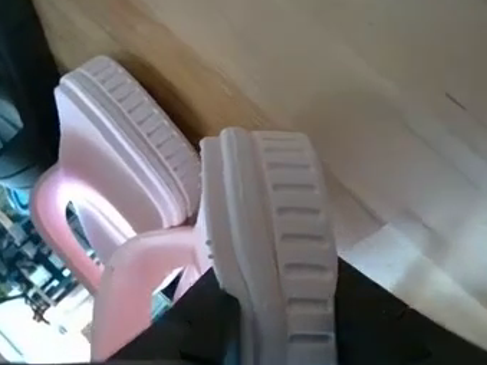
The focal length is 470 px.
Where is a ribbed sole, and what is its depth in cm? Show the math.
Position in the image: (265, 217)
Endpoints: (232, 294), (337, 276)
Size in the image = √((337 - 232)² + (294 - 276)²) = 107 px
Real size ≈ 1.9 cm
Distance = focal length · real size / size in the image = 470 · 1.9 / 107 = 8.3 cm
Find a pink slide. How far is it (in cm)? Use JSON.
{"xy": [125, 173], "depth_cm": 17.7}
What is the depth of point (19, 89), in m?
0.23
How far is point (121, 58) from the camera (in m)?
0.20
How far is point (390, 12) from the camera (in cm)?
10.1
